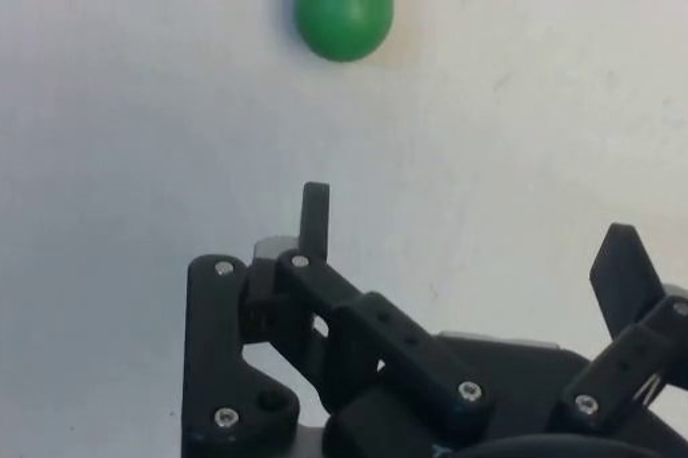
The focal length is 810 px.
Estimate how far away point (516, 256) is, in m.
0.461
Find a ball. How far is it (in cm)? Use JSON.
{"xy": [344, 25], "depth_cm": 34.6}
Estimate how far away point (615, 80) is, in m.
0.398
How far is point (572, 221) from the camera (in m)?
0.446
